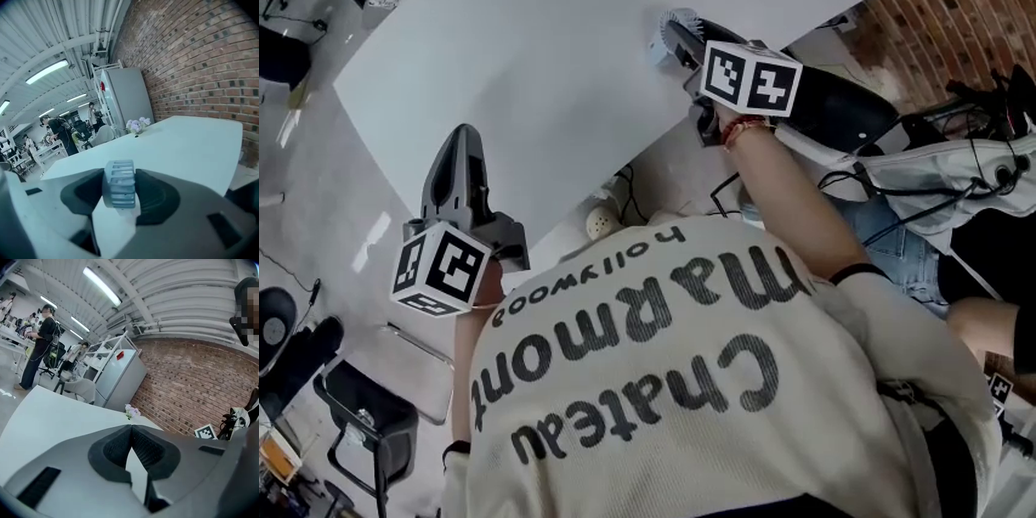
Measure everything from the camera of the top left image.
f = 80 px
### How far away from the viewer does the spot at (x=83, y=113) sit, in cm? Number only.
387.9

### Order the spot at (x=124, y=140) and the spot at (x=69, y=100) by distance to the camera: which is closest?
spot at (x=124, y=140)

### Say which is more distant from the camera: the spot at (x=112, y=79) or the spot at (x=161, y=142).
spot at (x=112, y=79)

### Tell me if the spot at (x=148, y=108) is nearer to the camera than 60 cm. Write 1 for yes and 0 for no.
0

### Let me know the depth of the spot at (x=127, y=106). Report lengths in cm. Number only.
101.0

